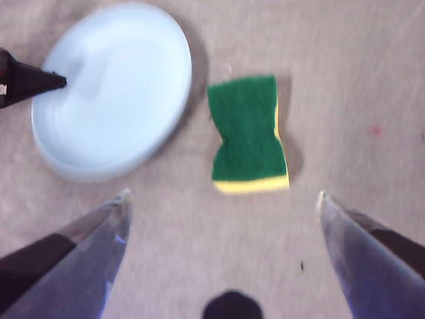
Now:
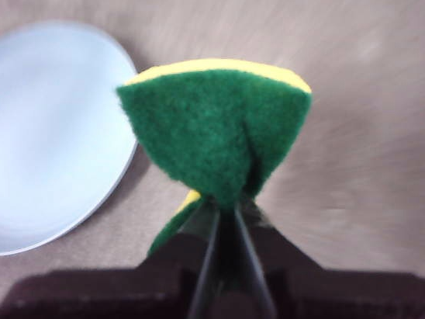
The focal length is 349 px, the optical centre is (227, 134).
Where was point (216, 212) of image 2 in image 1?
on the gripper
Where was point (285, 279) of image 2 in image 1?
on the gripper
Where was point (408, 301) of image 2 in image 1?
on the gripper
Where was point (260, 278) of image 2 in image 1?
on the gripper
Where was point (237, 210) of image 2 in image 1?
on the gripper
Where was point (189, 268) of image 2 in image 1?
on the gripper
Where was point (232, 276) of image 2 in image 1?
on the gripper
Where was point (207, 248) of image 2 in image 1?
on the gripper
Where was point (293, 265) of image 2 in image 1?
on the gripper
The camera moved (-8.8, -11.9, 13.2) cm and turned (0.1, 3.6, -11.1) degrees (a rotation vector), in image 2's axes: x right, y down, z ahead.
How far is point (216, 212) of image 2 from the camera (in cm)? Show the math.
Match in image 1: it moves with the camera, so can't triangulate
Depth ≈ 11.2 cm
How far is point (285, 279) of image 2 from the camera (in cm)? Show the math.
Match in image 1: it moves with the camera, so can't triangulate
Depth ≈ 6.0 cm
